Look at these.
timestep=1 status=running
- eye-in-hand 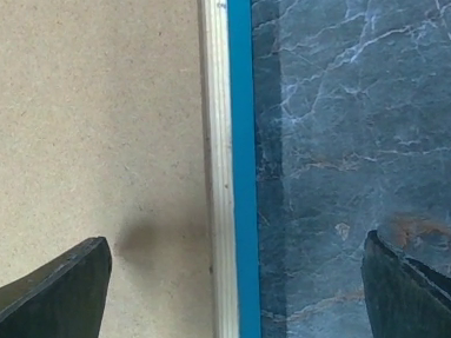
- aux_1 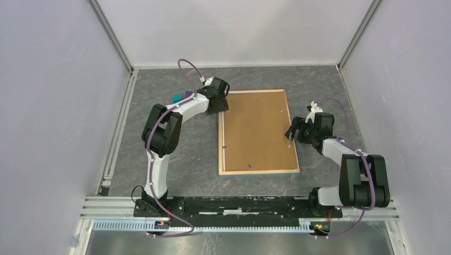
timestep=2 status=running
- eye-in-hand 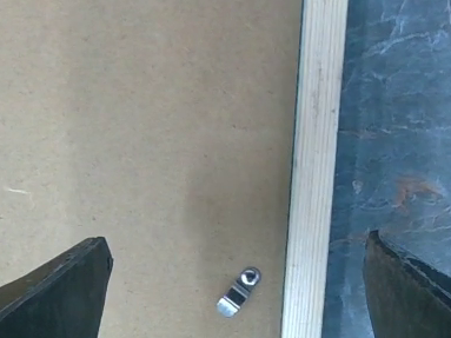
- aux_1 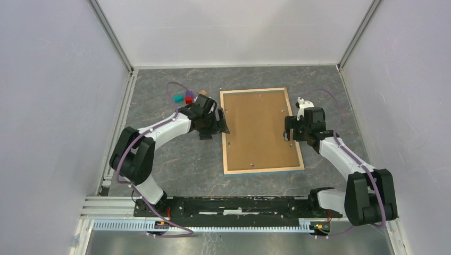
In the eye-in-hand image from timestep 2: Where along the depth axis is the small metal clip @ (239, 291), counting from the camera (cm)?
19.5 cm
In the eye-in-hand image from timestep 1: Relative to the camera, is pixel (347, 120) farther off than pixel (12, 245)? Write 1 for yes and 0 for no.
0
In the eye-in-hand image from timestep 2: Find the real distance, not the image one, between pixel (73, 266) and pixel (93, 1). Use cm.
11.2 cm
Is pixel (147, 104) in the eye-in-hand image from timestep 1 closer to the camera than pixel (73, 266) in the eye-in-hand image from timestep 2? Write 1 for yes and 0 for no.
0
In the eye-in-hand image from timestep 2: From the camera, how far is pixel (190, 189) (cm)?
19.4 cm
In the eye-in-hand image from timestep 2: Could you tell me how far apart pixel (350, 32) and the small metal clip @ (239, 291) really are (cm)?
10.6 cm
